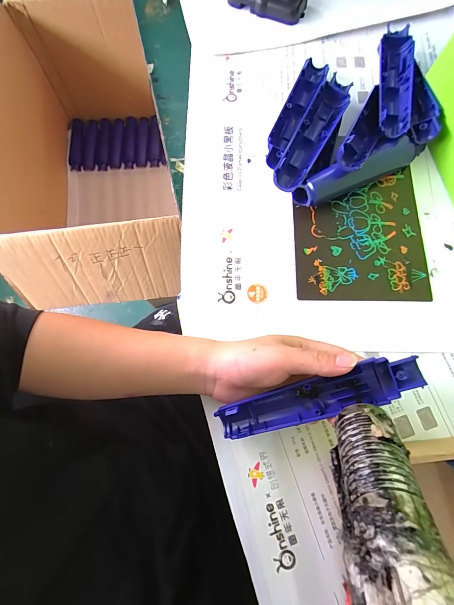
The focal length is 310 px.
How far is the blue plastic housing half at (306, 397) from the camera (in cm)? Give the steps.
Edge pixels: (220, 420), (421, 372)
Real span ≈ 17.5 cm
Span in pixels = √((421 − 220)² + (420 − 372)²) = 207 px
Depth = focal length × real span ÷ span in pixels = 310 × 17.5 ÷ 207 = 26.2 cm
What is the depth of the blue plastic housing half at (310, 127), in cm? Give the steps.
Edge pixels: (342, 85), (281, 190)
Real span ≈ 14.6 cm
Span in pixels = √((342 − 281)² + (190 − 85)²) = 121 px
Depth = focal length × real span ÷ span in pixels = 310 × 14.6 ÷ 121 = 37.4 cm
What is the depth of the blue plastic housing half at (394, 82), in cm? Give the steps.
Edge pixels: (396, 31), (396, 138)
Real span ≈ 13.2 cm
Span in pixels = 138 − 31 = 107 px
Depth = focal length × real span ÷ span in pixels = 310 × 13.2 ÷ 107 = 38.2 cm
